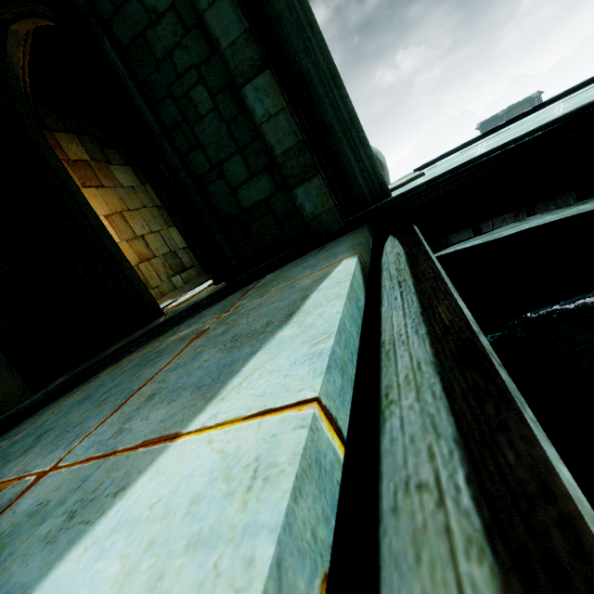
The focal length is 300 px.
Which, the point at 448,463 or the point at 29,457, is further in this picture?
the point at 29,457

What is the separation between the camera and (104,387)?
244 cm

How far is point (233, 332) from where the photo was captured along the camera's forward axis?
6.33 ft

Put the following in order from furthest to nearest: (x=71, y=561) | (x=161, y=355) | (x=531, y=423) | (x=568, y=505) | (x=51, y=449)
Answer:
1. (x=161, y=355)
2. (x=51, y=449)
3. (x=71, y=561)
4. (x=531, y=423)
5. (x=568, y=505)

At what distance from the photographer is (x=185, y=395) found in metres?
1.32

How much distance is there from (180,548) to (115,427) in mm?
1055

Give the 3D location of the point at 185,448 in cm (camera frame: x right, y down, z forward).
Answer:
(-34, 46, 91)

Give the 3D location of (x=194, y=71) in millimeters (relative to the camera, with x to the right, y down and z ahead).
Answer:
(-1174, -2575, 3398)

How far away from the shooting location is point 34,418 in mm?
2799

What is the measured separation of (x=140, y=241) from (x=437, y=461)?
931 centimetres

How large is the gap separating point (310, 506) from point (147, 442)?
29.8 inches

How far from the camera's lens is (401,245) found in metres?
2.51

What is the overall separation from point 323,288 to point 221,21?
3.24 metres

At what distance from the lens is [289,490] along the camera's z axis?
22.4 inches

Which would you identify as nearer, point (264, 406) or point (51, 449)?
point (264, 406)

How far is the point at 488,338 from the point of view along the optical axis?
156 inches

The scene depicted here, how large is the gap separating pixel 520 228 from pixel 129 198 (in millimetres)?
9514

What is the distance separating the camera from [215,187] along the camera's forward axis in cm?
383

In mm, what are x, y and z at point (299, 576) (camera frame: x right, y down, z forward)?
(4, 474, 503)

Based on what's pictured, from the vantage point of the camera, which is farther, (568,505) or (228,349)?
(228,349)

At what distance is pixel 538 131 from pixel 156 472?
363cm

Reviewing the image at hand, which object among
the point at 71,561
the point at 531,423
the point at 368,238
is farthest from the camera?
the point at 368,238

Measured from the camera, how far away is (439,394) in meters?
0.83
